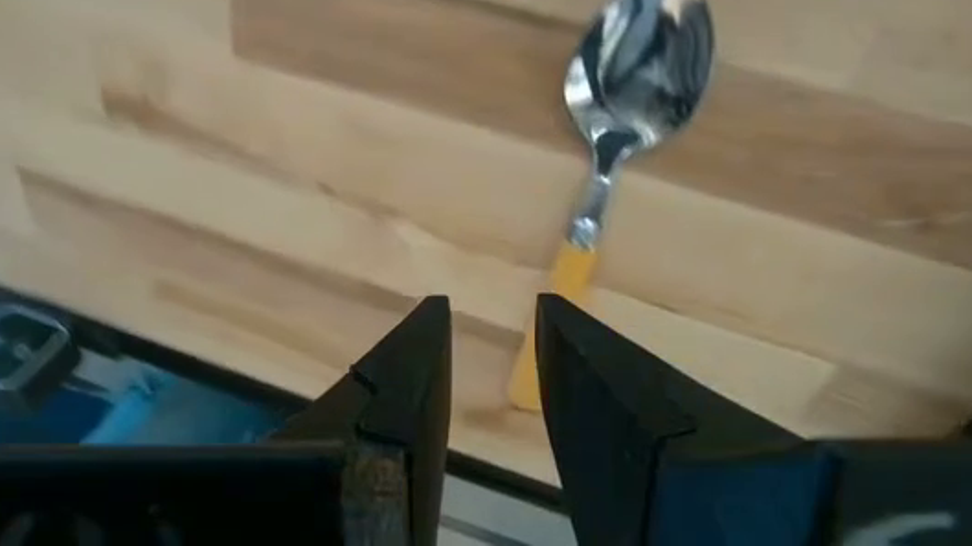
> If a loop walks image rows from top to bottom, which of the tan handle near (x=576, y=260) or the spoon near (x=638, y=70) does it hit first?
the spoon
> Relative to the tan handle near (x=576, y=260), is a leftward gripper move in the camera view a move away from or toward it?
away from
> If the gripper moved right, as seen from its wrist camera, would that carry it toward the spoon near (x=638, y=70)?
yes
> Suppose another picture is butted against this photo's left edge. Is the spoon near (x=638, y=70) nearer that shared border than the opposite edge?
no
